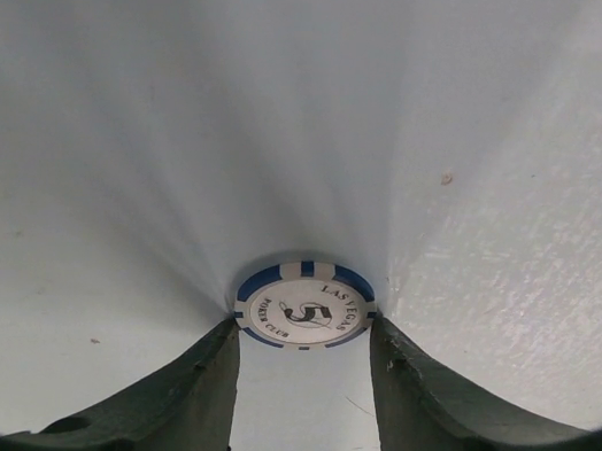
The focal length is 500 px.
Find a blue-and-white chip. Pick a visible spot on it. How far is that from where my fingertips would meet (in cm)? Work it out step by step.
Where the fingertips would meet: pixel (301, 324), depth ≈ 14.9 cm
Blue-and-white chip: pixel (305, 302), depth ≈ 13.4 cm
Forward = object depth − fingertip depth = 13.4 − 14.9 = -1.5 cm
Right of the fingertips ≈ 0.1 cm
Down from the fingertips ≈ -0.8 cm
Total distance = √(forward² + right² + down²) = √((-1.5)² + 0.1² + (-0.8)²) = 1.7 cm
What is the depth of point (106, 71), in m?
0.084
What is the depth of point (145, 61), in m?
0.083
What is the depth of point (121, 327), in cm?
14.9
